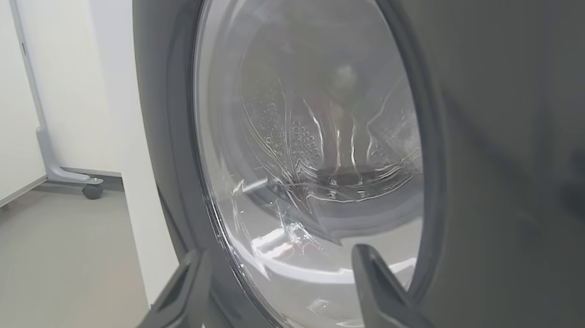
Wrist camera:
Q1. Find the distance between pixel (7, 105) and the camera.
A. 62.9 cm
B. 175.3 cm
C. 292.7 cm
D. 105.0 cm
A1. D

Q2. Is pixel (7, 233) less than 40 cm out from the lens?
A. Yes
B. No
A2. B

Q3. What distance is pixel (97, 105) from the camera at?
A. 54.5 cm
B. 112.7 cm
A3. B

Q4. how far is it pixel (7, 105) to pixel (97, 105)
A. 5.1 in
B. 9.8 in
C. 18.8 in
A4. B

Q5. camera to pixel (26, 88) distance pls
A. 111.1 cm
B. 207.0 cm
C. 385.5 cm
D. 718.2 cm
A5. A

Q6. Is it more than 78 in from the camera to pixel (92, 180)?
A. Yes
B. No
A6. B

